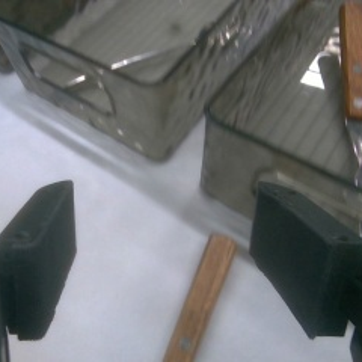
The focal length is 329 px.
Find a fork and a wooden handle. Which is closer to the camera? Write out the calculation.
Fork: pixel (359, 97), depth ~ 22.5 cm
Wooden handle: pixel (199, 298), depth ~ 17.6 cm
Comparison: 17.6 < 22.5
Answer: wooden handle
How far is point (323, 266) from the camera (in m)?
0.07
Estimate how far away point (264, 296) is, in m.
0.18
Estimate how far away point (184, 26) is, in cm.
30.1
